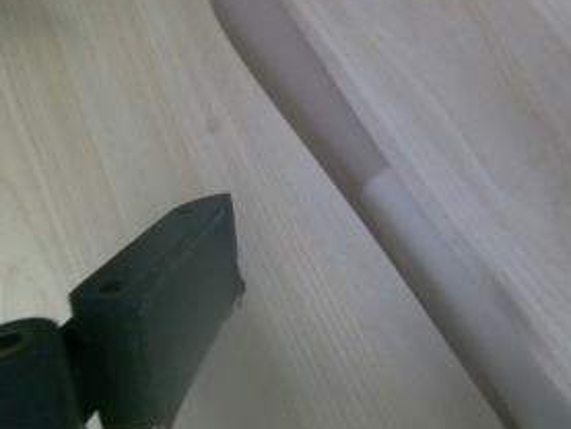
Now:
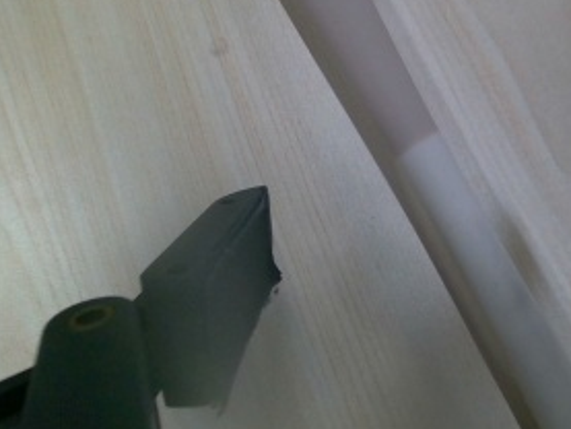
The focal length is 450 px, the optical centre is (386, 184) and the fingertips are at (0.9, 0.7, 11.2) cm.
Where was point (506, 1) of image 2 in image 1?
[440, 63]
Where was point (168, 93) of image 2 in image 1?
[173, 166]
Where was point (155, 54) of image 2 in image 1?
[162, 137]
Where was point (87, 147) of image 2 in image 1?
[109, 216]
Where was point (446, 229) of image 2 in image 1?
[408, 247]
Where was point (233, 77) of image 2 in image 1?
[226, 147]
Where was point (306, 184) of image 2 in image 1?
[291, 225]
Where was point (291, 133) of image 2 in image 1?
[276, 185]
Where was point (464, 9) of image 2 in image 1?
[407, 73]
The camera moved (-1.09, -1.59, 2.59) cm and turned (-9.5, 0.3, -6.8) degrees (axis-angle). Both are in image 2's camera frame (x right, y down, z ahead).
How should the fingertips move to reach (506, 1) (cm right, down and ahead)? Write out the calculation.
In image 1: (440, 63)
Lens distortion: small
Corrected for the turn = (440, 63) rotated by (9.5, -0.3, 6.8) degrees = (460, -13)
Disparity in x = 460 - 506 = -46 px
Pixels from centre = 460 - 386 = 74 px
Depth = (focal length * move right - pixels from centre * move ahead) / disparity = (450 * (-1.09) - 74 * 2.59) / (-46) = (-490.5 - 191.66) / (-46) = -682.16 / (-46) = 14.8 cm
Right of the camera = (x - centre x) * depth / focal length = (506 - 386) * 14.8 / 450 = 3.9 cm
Down from the camera = (y - centre y) * depth / focal length = (1 - 184) * 14.8 / 450 = -6.0 cm
From the fingertips = (right, down, depth) - fingertips = (3.9, -6.0, 14.8) - (0.9, 0.7, 11.2) = (3.0, -6.7, 3.6) cm
Between the fingers? no
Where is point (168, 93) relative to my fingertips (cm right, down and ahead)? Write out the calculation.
In image 1: (173, 166)
Lens distortion: small
Corrected for the turn = (173, 166) rotated by (9.5, -0.3, 6.8) degrees = (173, 64)
Disparity in y = 64 - 93 = -29 px
Pixels from centre = 64 - 184 = -120 px
Depth = (focal length * move down - pixels from centre * move ahead) / disparity = (450 * (-1.59) - (-120) * 2.59) / (-29) = (-715.5 - (-310.8)) / (-29) = -404.7 / (-29) = 14.0 cm
Right of the camera = (x - centre x) * depth / focal length = (168 - 386) * 14.0 / 450 = -6.8 cm
Down from the camera = (y - centre y) * depth / focal length = (93 - 184) * 14.0 / 450 = -2.8 cm
From the fingertips = (right, down, depth) - fingertips = (-6.8, -2.8, 14.0) - (0.9, 0.7, 11.2) = (-7.7, -3.5, 2.8) cm
Between the fingers? no
